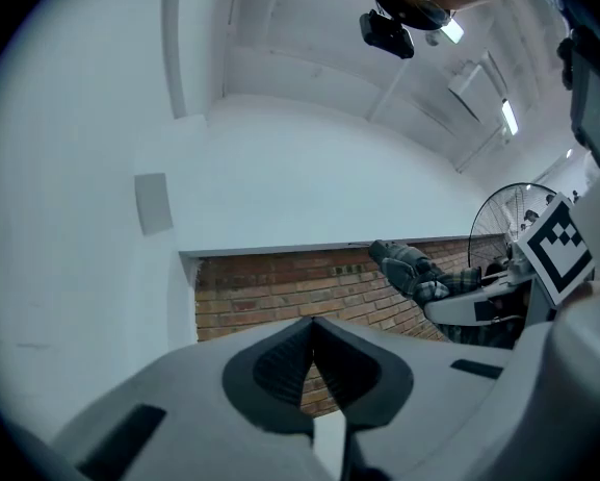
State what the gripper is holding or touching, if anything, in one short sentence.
The gripper isn't holding anything.
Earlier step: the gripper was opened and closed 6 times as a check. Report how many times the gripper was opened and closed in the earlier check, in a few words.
6 times
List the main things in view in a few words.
Gripper, brick wall, white walls, black-and-white marker, ceiling lights, large wire-like round object
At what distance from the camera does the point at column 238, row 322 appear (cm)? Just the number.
63.3
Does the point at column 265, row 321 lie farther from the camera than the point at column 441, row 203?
no
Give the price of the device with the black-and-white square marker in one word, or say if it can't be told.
Unknown
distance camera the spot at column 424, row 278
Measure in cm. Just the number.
15.8
